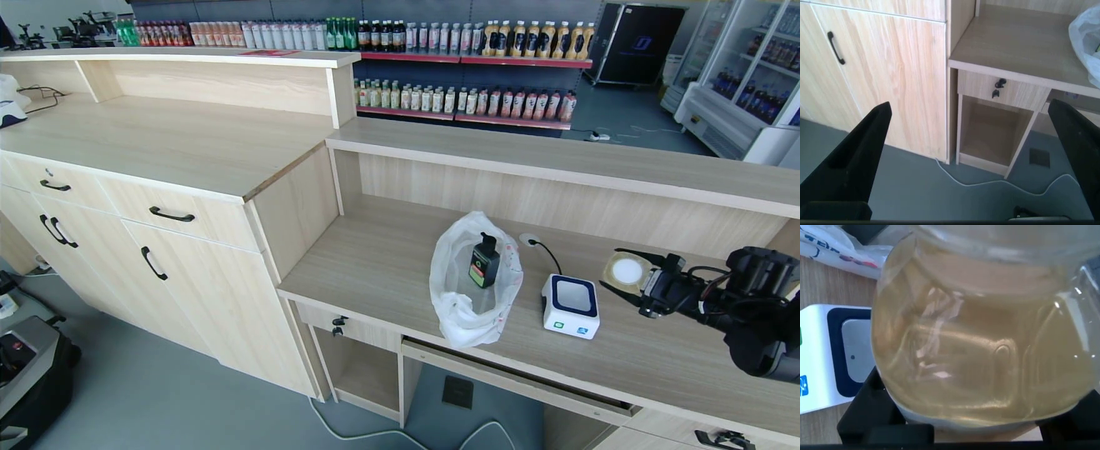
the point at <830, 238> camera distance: 23 cm.
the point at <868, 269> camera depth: 28 cm.
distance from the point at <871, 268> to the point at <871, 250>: 3 cm.
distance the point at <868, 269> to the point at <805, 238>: 8 cm.
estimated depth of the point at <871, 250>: 28 cm.
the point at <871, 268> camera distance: 27 cm.
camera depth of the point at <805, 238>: 23 cm.
